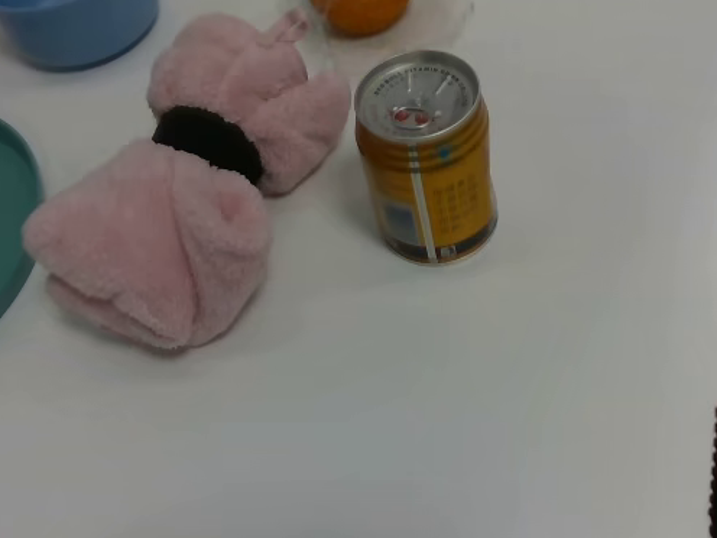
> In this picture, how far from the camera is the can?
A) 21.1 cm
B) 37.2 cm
B
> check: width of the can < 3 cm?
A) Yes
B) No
B
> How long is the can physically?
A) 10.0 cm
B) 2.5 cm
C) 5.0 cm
A
